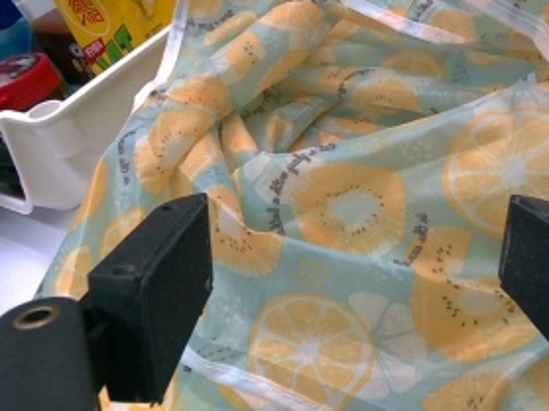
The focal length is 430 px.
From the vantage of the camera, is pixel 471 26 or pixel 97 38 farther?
pixel 97 38

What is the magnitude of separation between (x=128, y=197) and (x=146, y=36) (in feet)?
0.414

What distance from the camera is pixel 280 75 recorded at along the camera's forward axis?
0.820 ft

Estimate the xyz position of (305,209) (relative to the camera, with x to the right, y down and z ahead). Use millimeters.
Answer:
(14, 2, 180)

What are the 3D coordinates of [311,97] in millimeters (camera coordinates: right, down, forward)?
(25, -72, 282)

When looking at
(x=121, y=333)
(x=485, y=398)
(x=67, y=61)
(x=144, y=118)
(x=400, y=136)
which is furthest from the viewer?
(x=67, y=61)

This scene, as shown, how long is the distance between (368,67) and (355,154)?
0.419ft

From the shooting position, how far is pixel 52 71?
0.290m

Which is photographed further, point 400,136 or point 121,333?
point 400,136

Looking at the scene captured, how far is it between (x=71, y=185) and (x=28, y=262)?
5.6 centimetres

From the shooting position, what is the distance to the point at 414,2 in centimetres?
22.0

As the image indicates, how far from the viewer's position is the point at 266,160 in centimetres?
18.6

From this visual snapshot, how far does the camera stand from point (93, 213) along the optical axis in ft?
0.670

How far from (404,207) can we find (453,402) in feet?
0.231

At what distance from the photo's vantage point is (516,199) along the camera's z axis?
90 millimetres

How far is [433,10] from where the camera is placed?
0.210m

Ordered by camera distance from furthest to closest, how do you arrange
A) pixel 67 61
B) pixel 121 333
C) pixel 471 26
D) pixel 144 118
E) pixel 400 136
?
pixel 67 61 → pixel 144 118 → pixel 471 26 → pixel 400 136 → pixel 121 333

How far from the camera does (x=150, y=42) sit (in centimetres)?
26.2

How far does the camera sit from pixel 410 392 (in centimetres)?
14.5

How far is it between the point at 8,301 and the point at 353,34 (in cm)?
25.4

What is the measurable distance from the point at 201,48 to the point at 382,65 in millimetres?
113

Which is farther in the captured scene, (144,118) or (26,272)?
(26,272)

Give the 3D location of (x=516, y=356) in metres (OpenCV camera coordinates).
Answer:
(0.079, 0.050, 0.134)
